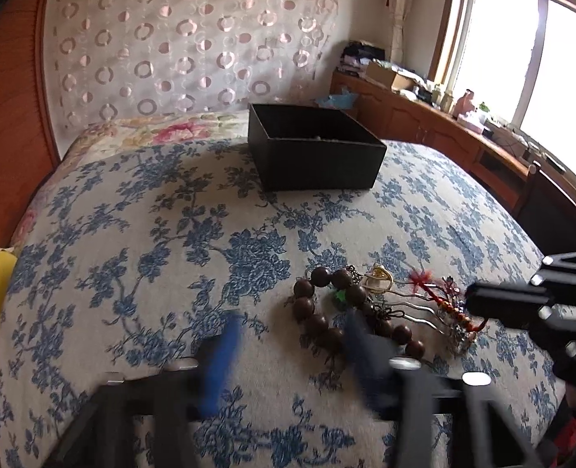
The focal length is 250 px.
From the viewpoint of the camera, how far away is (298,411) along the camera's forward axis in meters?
0.111

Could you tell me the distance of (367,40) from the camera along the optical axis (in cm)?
176.1

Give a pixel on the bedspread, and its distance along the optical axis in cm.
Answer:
[149, 260], 17.1 cm

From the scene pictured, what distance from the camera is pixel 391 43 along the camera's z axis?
1556mm

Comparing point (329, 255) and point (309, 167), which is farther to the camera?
point (309, 167)

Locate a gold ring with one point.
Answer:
(380,281)

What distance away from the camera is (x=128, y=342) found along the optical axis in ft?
0.403

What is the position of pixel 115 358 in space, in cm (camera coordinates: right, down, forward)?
(-10.5, 7.2, 11.3)

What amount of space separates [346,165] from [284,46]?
204.3cm

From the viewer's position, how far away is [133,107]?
155.5cm

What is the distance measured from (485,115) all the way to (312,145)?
5.647 ft

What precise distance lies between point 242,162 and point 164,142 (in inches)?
34.83

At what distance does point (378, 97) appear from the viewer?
1.595 m

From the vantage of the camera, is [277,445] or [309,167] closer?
[277,445]

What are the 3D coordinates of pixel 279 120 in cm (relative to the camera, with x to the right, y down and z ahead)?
(-1.2, -15.0, 31.2)

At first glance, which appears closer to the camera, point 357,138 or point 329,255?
point 329,255

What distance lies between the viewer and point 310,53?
1.764 m

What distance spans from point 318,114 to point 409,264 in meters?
0.234

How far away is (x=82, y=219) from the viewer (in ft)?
0.631

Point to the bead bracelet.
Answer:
[326,313]
